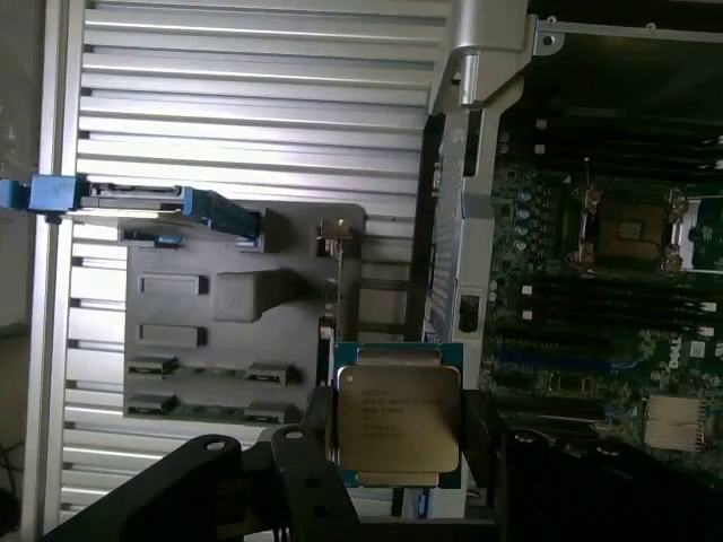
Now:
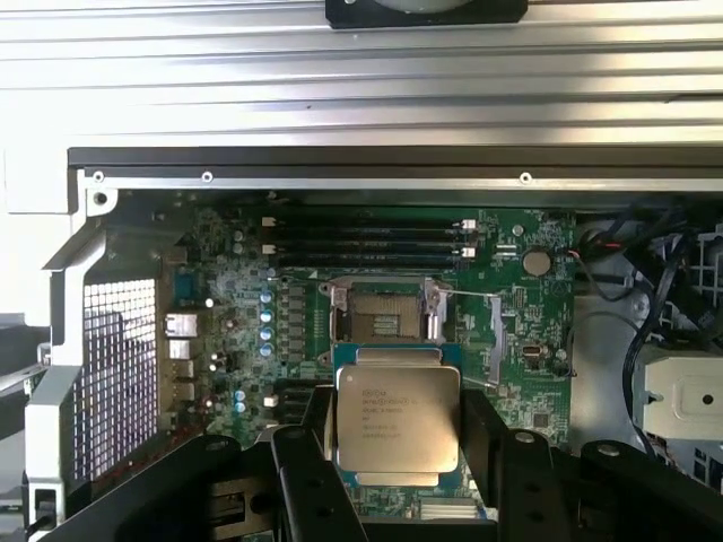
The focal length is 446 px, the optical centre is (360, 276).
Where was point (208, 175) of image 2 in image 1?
[651, 25]
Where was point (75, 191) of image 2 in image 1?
[527, 32]
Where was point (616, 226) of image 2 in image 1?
out of view
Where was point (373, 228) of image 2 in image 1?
[628, 140]
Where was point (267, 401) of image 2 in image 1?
[526, 289]
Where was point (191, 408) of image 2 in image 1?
hidden
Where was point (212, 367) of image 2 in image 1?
hidden
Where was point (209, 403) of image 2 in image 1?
hidden
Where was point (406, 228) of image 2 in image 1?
[658, 143]
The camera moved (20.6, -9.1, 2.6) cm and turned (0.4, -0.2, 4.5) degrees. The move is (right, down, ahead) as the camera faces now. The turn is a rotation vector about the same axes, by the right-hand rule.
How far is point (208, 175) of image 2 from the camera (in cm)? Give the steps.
In image 1: (651, 25)
Lens distortion: small
Without the rotation = (651, 25) rotated by (-0.4, 0.2, -4.5) degrees = (632, 6)
Disparity in x = 632 - 208 = 424 px
Pixels from centre = 632 - 360 = 272 px
Depth = (focal length * move right - pixels from centre * move ahead) / disparity = (446 * 20.6 - 272 * 2.6) / 424 = (9187.6 - 707.2) / 424 = 8480.4 / 424 = 20.0 cm
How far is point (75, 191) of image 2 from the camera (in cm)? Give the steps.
In image 1: (527, 32)
Lens distortion: small
Without the rotation = (527, 32) rotated by (-0.4, 0.2, -4.5) degrees = (509, 23)
Disparity in x = 509 - 75 = 434 px
Pixels from centre = 509 - 360 = 149 px
Depth = (focal length * move right - pixels from centre * move ahead) / disparity = (446 * 20.6 - 149 * 2.6) / 434 = (9187.6 - 387.4) / 434 = 8800.2 / 434 = 20.3 cm
